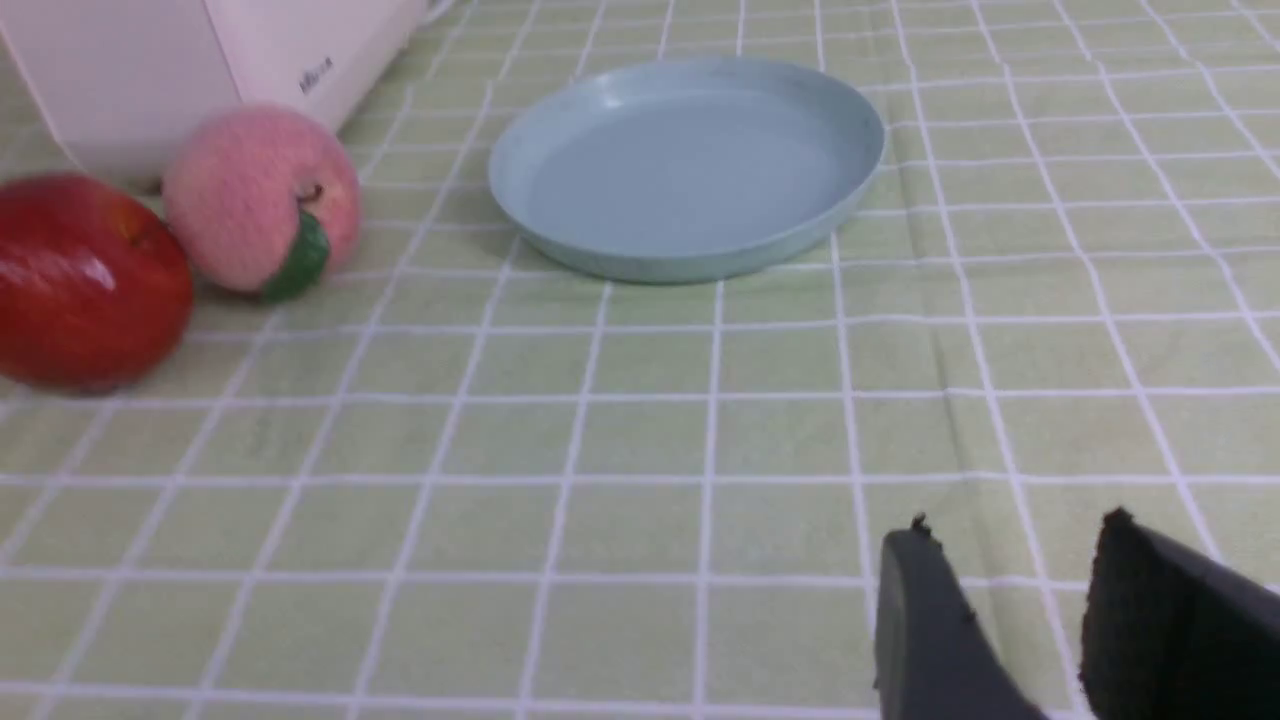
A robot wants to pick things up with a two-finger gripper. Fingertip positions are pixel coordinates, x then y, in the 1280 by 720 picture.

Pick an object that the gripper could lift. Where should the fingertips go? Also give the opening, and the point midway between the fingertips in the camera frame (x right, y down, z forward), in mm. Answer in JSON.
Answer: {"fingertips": [[475, 194], [547, 185]], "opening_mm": 36, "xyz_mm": [-73, -91, 446]}

